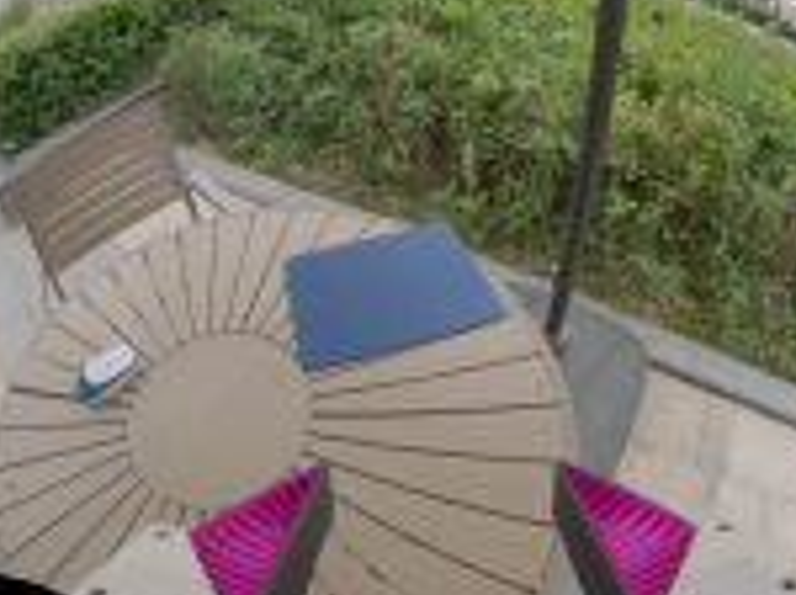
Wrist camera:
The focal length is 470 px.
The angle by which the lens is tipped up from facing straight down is 45 deg.
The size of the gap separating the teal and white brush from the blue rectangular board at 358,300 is 21.6 cm.
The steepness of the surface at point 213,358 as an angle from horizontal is 0 deg.
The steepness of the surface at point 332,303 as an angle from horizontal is 1 deg.
